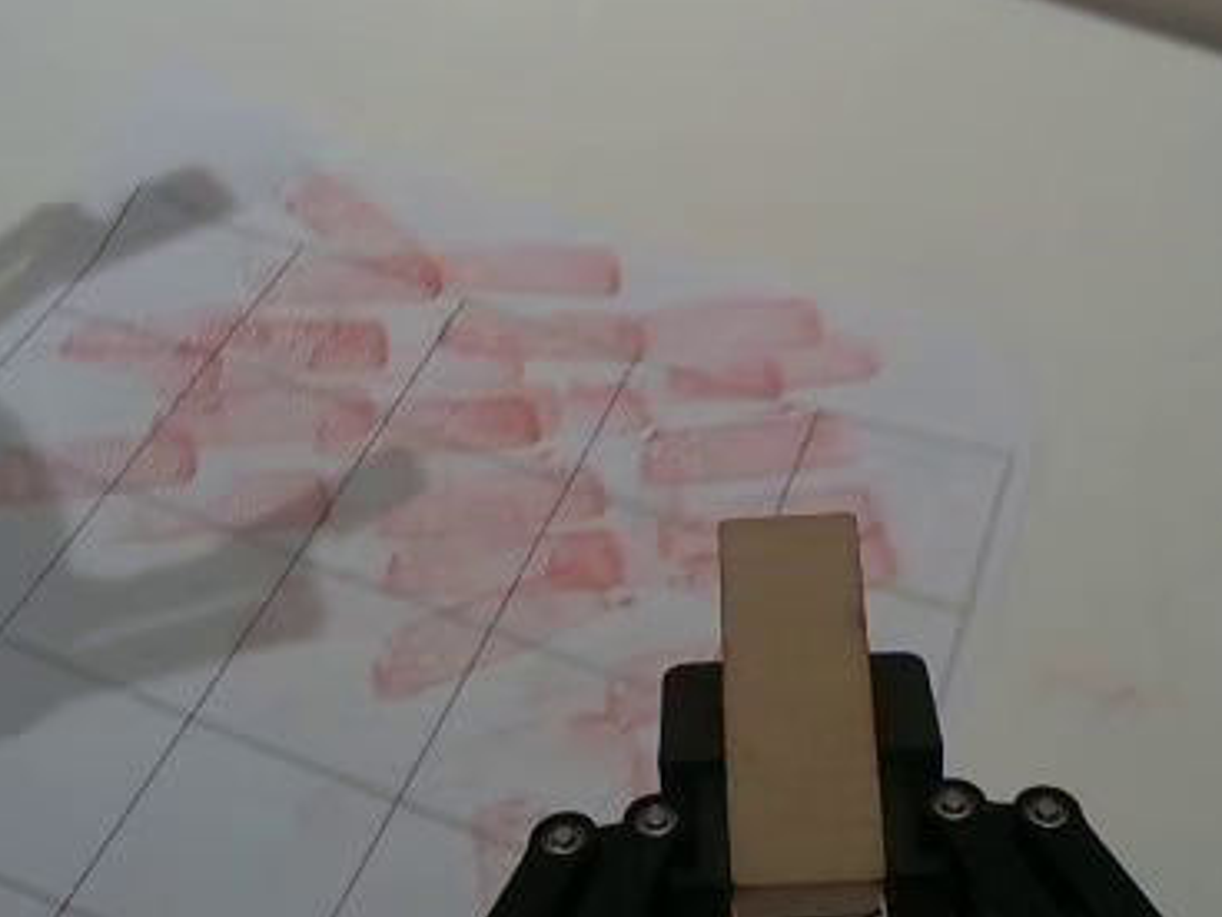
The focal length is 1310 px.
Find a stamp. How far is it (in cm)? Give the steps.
Position in the image: (798, 699)
Edge pixels: (721, 722), (874, 714)
Apparent span = sqrt((874 - 721)**2 + (722 - 714)**2) = 153 px
Real span ~ 1.8 cm
Distance = focal length * real span / apparent span = 1310 * 1.8 / 153 = 15.4 cm
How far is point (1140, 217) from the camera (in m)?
0.324
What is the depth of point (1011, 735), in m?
0.246
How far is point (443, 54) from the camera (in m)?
0.338
